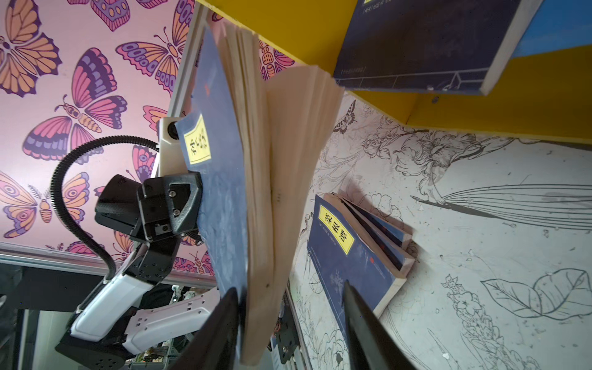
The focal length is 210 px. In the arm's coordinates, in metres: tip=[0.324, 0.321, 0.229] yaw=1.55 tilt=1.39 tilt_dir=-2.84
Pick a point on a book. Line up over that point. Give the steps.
Book: at (348, 257)
Spot straight below the gripper: (514, 334)
Offset right in the image ≈ -0.137 m
Offset up in the image ≈ 0.105 m
Image right, in the arm's axes = (cos(yaw), sin(yaw)) = (cos(1.55), sin(1.55)) = (0.021, 1.000)
Image up, in the arm's axes = (-sin(yaw), cos(yaw)) = (-1.000, 0.021)
Move = offset right · image right + offset up · image up = -0.137 · (0.021, 1.000) + 0.105 · (-1.000, 0.021) = (-0.108, -0.135) m
New position = tip + move = (0.324, 0.321) + (-0.108, -0.135) = (0.216, 0.186) m
Distance to move = √((-0.108)² + (-0.135)²) = 0.173 m
Lined up before the move (within 0.02 m)? 0.173 ≥ 0.02, so no
